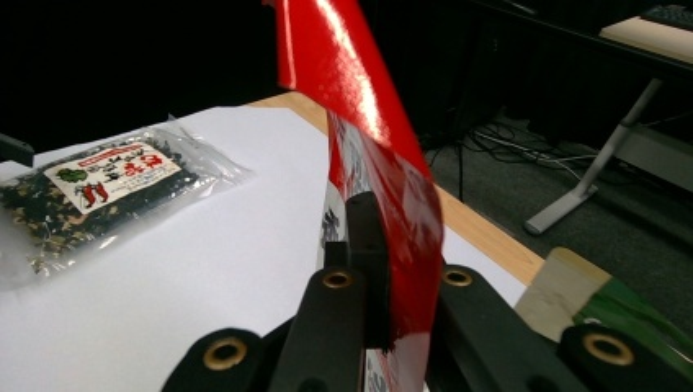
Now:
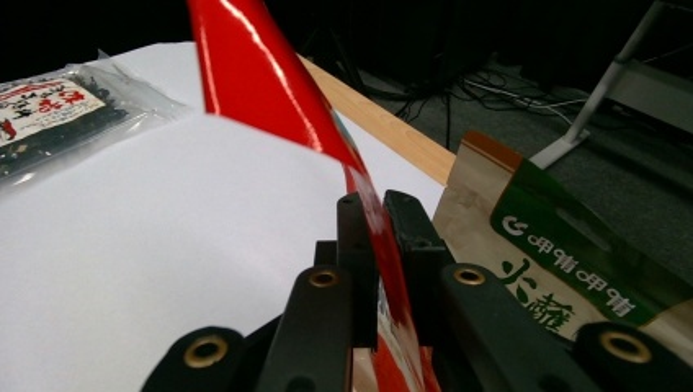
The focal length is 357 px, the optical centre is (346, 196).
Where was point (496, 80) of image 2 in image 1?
[504, 133]
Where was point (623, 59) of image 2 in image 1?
[629, 123]
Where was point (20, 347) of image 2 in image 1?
out of view
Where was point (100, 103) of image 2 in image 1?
[177, 167]
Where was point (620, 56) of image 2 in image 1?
[625, 120]
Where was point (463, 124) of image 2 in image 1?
[474, 175]
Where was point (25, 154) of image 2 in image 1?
[116, 216]
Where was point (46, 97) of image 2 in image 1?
[130, 160]
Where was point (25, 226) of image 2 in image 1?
[119, 285]
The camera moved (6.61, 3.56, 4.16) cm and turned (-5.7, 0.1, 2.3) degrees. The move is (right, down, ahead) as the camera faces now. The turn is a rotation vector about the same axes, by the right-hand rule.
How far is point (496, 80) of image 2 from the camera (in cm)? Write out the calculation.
Same point in image 1: (504, 133)
Lens distortion: small
Corrected for the turn = (504, 133) rotated by (5.7, -0.1, -2.3) degrees = (504, 89)
Parallax in y = 89 - 80 = 9 px, too small to triangulate
Depth ~ 189.3 cm
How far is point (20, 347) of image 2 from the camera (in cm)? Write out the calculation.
Same point in image 1: out of view, so can't triangulate
Depth ~ 25.3 cm
